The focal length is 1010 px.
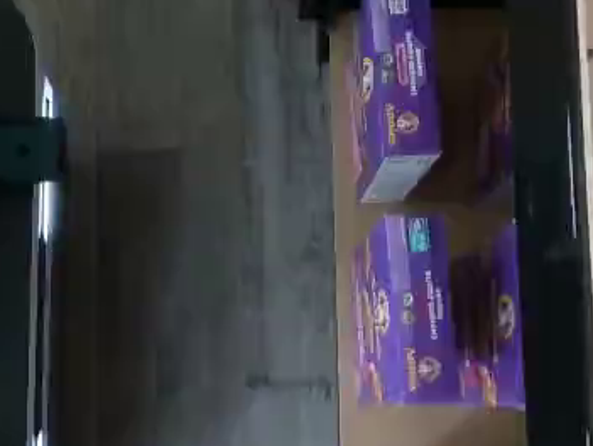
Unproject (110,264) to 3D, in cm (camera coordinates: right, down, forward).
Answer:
(-18.5, 4.1, 100.6)

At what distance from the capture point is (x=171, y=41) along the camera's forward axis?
40.93 inches

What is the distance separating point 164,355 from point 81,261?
0.126 m

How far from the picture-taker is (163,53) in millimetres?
1037

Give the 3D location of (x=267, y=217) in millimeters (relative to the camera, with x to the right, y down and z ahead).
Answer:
(-29, -6, 1017)

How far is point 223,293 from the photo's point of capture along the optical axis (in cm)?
100.5

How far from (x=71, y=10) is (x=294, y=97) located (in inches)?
9.66

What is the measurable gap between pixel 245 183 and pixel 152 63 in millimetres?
156

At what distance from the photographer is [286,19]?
104.6cm

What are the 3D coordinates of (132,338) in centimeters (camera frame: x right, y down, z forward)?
(-16.2, 11.4, 99.6)

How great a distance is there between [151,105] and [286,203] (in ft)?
0.558

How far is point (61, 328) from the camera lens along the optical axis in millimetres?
995

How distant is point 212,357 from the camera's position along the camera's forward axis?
0.996 metres

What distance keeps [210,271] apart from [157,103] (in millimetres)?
179

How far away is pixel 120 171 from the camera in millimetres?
1019

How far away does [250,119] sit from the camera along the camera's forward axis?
1.031 metres

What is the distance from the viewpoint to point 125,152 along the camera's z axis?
102.2 cm

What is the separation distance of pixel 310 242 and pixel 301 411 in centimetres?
16.6
